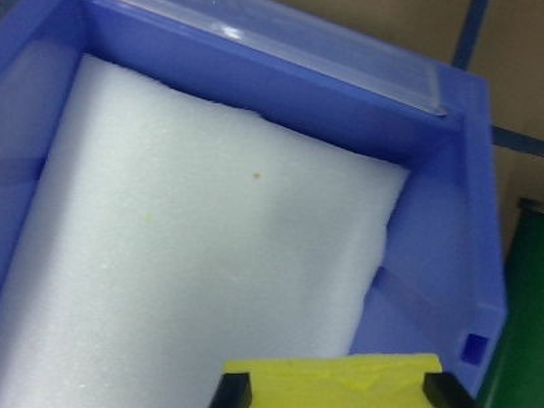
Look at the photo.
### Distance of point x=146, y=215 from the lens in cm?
29.4

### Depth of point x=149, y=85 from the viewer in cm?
28.7

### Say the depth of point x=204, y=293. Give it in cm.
30.0

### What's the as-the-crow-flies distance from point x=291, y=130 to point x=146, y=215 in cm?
8.1

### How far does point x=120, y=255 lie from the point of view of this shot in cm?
29.5

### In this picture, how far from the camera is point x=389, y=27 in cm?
32.7

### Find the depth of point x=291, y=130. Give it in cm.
30.0

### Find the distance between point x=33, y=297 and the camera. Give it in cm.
29.4

